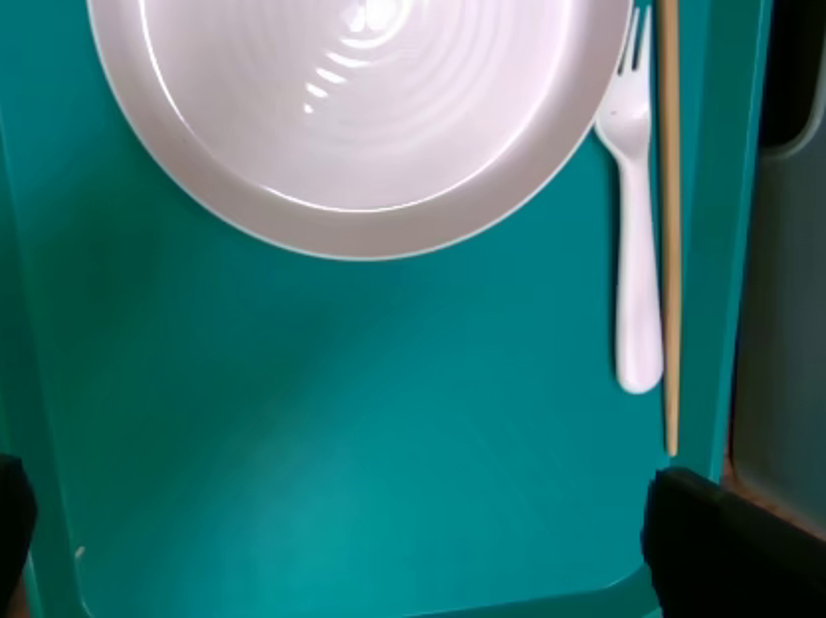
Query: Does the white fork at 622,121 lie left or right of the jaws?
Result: Right.
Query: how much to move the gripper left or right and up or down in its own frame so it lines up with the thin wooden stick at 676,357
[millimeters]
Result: 149 millimeters to the right, 90 millimeters down.
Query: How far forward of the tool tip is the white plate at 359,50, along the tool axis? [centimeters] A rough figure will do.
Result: Roughly 18 centimeters.
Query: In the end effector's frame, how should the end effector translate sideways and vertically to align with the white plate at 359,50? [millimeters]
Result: 7 millimeters to the right, 38 millimeters up.
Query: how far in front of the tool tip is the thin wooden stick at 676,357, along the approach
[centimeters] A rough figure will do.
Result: Roughly 17 centimeters.
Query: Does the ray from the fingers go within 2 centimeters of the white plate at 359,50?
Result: No.
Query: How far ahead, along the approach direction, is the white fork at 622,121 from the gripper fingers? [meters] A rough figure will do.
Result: Roughly 0.18 meters.
